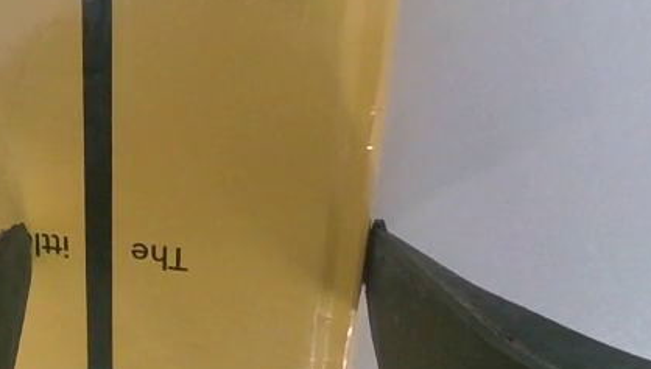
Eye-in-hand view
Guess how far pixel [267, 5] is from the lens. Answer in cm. I'd say 13.3 cm.
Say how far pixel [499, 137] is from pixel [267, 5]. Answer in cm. Around 5.7 cm.
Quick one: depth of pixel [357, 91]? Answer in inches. 5.5 in or so.
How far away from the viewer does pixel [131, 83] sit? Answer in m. I'd say 0.136 m.
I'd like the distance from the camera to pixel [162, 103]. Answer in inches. Around 5.4 in.
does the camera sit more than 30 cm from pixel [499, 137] no
